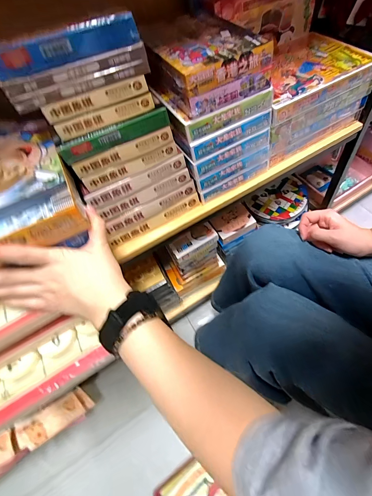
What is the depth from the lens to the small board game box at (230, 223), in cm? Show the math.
Edge pixels: (216, 231), (250, 213)
Real span across the line of sight ≈ 10.3 cm
Apparent span = √((250 − 216)² + (231 − 213)²) = 38 px
Focal length ≈ 270 px
Distance from the camera = focal length × real span ÷ apparent span = 270 × 10.3 ÷ 38 = 73.2 cm
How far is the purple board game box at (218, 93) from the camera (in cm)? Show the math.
Edge pixels: (152, 89), (271, 86)
Real span across the line of sight ≈ 18.4 cm
Apparent span = √((271 − 152)² + (89 − 86)²) = 119 px
Distance from the camera = focal length × real span ÷ apparent span = 270 × 18.4 ÷ 119 = 41.7 cm
